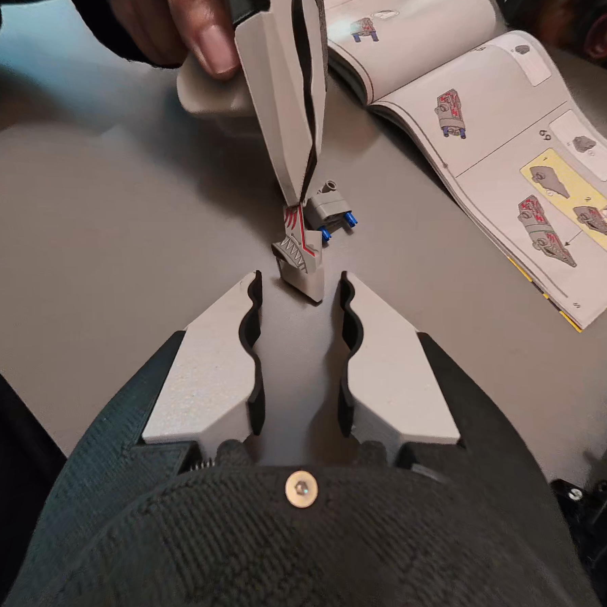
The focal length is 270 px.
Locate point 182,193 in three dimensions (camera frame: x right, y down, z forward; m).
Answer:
(-0.074, -0.068, 0.168)

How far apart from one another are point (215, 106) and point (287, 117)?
0.036 meters

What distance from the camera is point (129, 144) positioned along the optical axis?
175 mm

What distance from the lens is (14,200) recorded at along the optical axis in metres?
0.161

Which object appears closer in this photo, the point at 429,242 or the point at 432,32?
the point at 429,242

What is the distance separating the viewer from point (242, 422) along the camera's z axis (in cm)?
7.1

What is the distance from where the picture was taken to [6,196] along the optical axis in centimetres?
16.1

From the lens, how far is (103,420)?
6.5 centimetres

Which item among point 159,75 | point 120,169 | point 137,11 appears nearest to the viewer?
point 137,11

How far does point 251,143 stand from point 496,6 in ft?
0.820

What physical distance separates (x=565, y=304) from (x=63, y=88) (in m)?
0.350

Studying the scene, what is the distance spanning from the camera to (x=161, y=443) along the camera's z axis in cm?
6.2

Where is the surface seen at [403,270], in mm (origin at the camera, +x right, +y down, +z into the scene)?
(60, -19, 162)

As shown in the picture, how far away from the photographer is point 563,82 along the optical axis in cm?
19.5

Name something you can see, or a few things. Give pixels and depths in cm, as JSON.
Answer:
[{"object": "bench", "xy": [116, 201], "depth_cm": 16.4}, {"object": "grey wedge panel", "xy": [305, 282], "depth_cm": 14.6}, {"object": "open instruction booklet", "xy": [505, 148], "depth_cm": 18.4}, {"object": "thin sticker", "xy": [294, 236], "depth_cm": 13.3}]

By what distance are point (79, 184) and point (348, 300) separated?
179 millimetres

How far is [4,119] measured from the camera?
174 mm

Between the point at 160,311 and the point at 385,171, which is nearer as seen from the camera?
the point at 160,311
